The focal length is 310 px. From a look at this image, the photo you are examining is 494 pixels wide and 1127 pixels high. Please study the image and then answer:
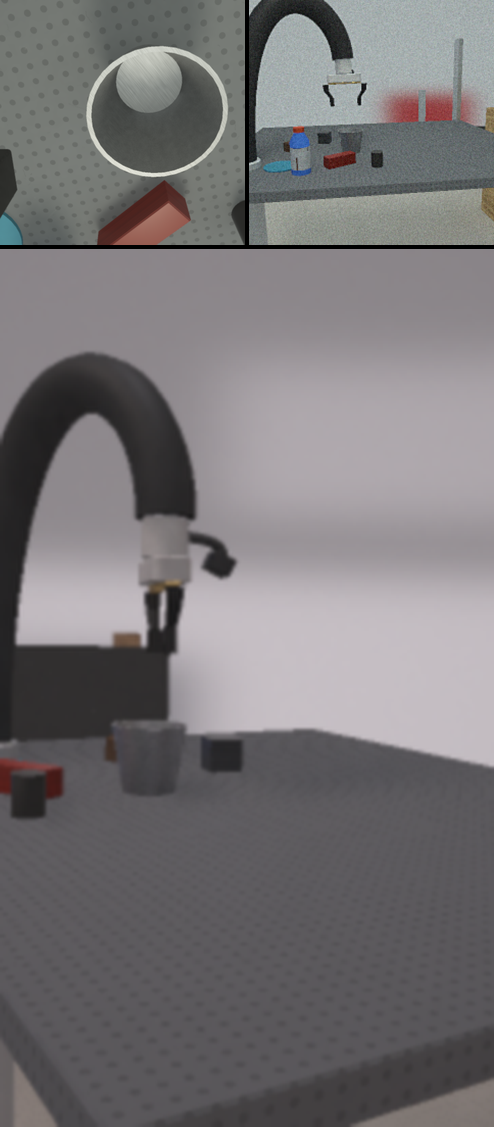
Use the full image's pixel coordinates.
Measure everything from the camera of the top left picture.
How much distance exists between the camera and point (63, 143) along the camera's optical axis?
28.7 centimetres

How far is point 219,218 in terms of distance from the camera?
0.322m

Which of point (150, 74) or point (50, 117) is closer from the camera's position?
point (150, 74)

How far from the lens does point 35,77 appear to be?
261mm

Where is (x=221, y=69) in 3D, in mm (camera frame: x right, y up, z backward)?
(82, 44, -257)

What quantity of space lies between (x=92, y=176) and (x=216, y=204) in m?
0.130

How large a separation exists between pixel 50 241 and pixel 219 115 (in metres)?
0.239

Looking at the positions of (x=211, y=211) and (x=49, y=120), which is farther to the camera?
(x=211, y=211)

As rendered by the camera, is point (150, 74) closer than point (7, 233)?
Yes

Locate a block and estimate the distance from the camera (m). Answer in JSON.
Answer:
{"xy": [148, 219], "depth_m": 0.280}

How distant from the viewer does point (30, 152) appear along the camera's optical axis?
0.291 metres

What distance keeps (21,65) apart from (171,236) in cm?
22.9

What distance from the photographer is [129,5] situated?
0.237 m

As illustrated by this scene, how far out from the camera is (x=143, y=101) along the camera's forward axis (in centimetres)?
26.5

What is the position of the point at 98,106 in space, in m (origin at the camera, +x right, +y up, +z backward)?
(-0.016, 0.010, -0.207)

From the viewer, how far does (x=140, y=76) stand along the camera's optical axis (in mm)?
256

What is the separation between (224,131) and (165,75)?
0.258 feet

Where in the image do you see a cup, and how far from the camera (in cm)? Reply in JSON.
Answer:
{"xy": [157, 111], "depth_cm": 26.8}

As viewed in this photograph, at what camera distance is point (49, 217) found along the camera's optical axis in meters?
0.323
